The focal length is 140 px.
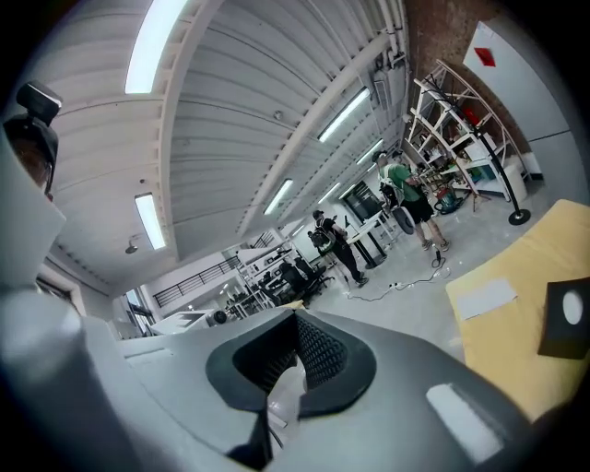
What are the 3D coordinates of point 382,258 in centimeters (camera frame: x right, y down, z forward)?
(185.8, 40.6, 272.0)

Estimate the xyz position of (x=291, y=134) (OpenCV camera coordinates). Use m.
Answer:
(-0.073, -1.826, 2.070)

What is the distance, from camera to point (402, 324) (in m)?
1.033

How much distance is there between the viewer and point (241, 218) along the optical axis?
11.818 ft

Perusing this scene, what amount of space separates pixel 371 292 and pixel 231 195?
3.068 metres

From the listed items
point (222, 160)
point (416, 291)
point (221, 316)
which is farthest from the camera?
point (222, 160)

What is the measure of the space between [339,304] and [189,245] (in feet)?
11.757

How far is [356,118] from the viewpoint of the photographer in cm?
242.8

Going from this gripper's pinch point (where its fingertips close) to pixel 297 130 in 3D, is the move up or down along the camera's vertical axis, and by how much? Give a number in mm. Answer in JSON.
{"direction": "up", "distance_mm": 1907}

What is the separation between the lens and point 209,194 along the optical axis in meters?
2.167

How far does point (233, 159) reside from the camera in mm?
1858

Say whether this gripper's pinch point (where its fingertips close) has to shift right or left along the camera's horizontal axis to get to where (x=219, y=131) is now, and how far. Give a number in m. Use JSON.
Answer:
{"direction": "left", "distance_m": 0.923}

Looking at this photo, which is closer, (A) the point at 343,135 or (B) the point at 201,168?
(B) the point at 201,168

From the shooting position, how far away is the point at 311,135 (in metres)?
2.295

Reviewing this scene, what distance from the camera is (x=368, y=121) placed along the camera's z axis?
8.864 ft

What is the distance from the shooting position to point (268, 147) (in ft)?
6.762

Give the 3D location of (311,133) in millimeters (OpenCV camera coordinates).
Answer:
(285, -2011, 2246)

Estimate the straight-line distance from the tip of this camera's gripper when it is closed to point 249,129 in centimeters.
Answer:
222.6

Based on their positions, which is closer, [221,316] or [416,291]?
[221,316]

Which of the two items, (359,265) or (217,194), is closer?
(217,194)

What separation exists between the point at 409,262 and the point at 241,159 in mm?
3136

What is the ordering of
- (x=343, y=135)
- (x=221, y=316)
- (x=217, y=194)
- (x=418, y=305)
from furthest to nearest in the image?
1. (x=343, y=135)
2. (x=217, y=194)
3. (x=418, y=305)
4. (x=221, y=316)

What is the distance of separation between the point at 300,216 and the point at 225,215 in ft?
7.578

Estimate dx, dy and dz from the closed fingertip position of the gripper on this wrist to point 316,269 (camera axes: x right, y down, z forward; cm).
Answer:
(62.3, 84.1, 397.6)

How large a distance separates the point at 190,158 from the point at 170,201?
2.019 ft

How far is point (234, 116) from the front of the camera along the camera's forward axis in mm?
1264

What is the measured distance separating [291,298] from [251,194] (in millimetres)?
2813
